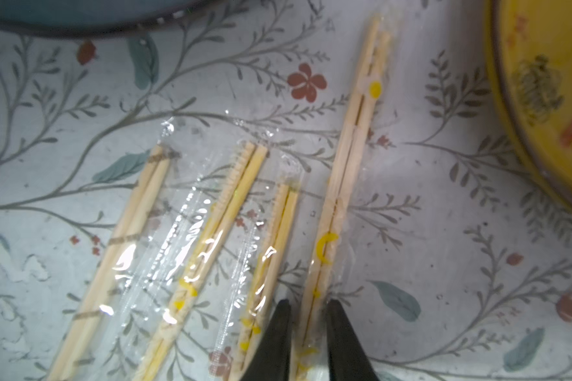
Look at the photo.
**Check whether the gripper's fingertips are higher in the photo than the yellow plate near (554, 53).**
No

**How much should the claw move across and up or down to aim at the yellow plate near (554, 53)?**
Right by 91 millimetres, up by 94 millimetres

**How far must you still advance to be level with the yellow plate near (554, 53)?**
32 millimetres

